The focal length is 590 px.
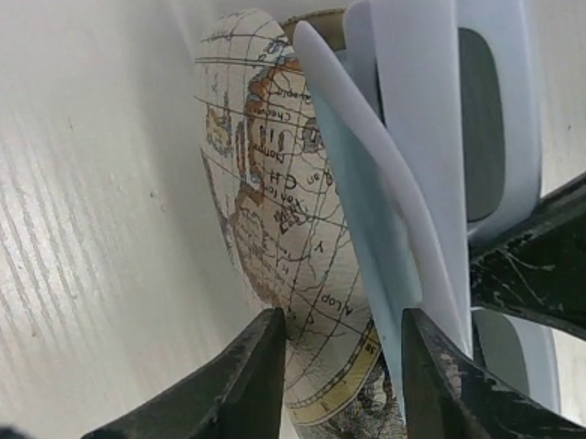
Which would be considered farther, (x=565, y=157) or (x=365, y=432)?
(x=565, y=157)

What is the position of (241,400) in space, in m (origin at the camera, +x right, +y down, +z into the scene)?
(-0.008, 0.027, 0.089)

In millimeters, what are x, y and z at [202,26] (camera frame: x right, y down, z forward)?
(-29, -62, 196)

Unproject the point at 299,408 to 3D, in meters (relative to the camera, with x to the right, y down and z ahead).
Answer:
(0.002, 0.048, 0.147)

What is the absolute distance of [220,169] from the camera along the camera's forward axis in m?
0.14

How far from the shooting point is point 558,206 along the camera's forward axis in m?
0.13

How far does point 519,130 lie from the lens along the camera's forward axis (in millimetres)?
133

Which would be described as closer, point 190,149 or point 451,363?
point 451,363

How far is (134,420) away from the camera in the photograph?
0.08m

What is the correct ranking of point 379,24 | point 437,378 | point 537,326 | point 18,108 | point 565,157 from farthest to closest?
point 565,157 > point 18,108 > point 537,326 > point 379,24 > point 437,378

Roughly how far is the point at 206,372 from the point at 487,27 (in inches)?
3.62

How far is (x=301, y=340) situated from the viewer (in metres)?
0.14

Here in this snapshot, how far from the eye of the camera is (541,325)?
0.498ft

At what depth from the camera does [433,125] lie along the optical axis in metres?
0.13

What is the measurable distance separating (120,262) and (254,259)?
0.07 metres

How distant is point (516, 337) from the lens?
15.2cm

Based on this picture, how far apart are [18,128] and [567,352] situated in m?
0.23

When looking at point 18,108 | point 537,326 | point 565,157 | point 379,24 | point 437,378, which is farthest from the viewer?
point 565,157

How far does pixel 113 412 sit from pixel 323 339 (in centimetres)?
10.2

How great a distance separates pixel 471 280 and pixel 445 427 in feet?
0.25

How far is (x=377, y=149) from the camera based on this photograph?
13.0 cm

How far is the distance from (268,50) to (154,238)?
93 millimetres

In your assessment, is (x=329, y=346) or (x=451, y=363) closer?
(x=451, y=363)
